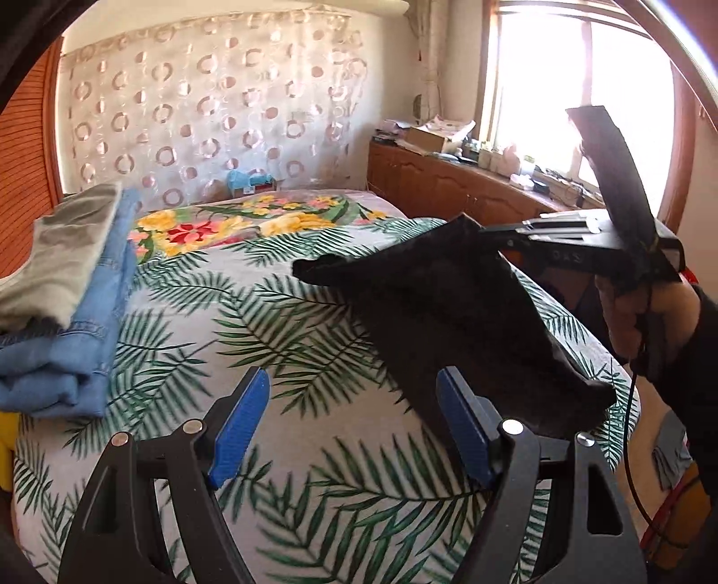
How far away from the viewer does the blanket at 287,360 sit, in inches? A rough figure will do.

8 inches

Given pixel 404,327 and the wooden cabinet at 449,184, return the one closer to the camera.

Pixel 404,327

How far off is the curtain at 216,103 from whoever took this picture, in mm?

1300 millimetres

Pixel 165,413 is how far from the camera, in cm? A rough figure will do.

16 centimetres

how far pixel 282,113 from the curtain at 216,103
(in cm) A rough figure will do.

47 centimetres

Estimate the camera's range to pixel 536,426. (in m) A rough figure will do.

0.17 metres

